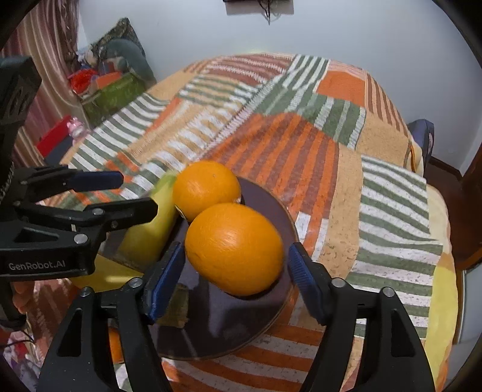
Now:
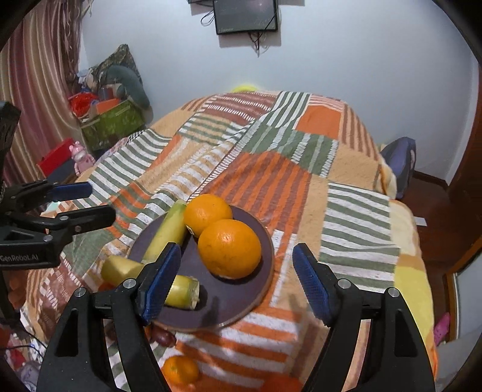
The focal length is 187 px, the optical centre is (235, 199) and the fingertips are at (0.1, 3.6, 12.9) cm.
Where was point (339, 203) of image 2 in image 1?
[376, 181]
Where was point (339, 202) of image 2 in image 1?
[377, 180]
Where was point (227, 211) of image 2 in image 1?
[233, 186]
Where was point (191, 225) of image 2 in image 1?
[180, 206]
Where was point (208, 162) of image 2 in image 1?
[211, 124]
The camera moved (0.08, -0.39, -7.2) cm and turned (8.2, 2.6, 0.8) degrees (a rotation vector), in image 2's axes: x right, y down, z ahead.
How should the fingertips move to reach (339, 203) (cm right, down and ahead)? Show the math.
Match in image 1: (376, 181)
Lens distortion: too large to triangulate
Estimated depth ≈ 26.1 cm
Right of the camera ≈ 16.3 cm
Down from the camera ≈ 0.5 cm
From the fingertips = (right, down, depth) - fingertips = (16.3, 0.5, 26.1) - (0.1, 3.6, 12.9) = (16.2, -3.1, 13.2) cm
Would closing now pinch that exact spot? no
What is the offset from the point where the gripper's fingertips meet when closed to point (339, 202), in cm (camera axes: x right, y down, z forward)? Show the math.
Match in image 1: (377, 180)
Lens distortion: too large to triangulate
Estimated depth ≈ 26.2 cm
Right of the camera ≈ 16.5 cm
Down from the camera ≈ 0.4 cm
From the fingertips = (right, down, depth) - fingertips = (16.5, 0.4, 26.2) - (0.1, 3.6, 12.9) = (16.4, -3.2, 13.3) cm
Would closing now pinch that exact spot? no
